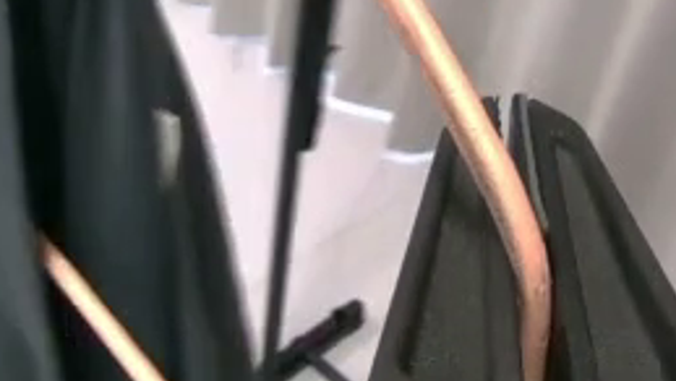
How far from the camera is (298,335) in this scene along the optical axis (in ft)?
4.451

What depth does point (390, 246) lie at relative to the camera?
4.980ft

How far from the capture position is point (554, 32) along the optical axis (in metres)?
1.375

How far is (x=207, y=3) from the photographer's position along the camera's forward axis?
199.7cm

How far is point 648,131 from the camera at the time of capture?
1.334 metres

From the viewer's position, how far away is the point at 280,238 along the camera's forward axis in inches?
42.29

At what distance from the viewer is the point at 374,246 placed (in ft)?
4.995

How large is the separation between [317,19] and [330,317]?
600mm

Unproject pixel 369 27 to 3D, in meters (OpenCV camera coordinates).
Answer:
(0.067, -0.326, 1.676)

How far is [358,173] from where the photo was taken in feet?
5.448

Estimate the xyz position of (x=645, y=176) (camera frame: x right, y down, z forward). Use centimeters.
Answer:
(52.3, -2.4, 137.9)

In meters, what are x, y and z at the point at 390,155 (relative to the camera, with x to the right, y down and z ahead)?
(0.111, -0.072, 1.707)

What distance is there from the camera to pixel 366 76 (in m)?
1.755
